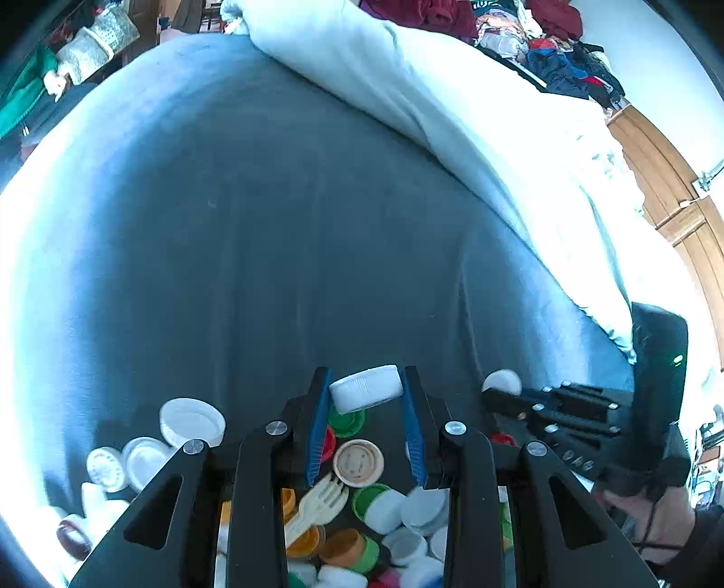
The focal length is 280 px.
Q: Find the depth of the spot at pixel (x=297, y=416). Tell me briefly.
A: From where the picture was taken, the spot at pixel (x=297, y=416) is about 3 in away.
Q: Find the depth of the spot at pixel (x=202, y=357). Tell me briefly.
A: From where the picture was taken, the spot at pixel (x=202, y=357) is about 7 in away.
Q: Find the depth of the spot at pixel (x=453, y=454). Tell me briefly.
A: From where the picture was taken, the spot at pixel (x=453, y=454) is about 3 in away.
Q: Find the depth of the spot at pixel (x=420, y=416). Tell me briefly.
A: From where the picture was taken, the spot at pixel (x=420, y=416) is about 3 in away.
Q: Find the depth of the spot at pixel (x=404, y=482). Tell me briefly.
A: From where the picture was taken, the spot at pixel (x=404, y=482) is about 7 in away.
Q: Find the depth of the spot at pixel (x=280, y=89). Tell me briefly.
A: From where the picture was taken, the spot at pixel (x=280, y=89) is about 14 in away.
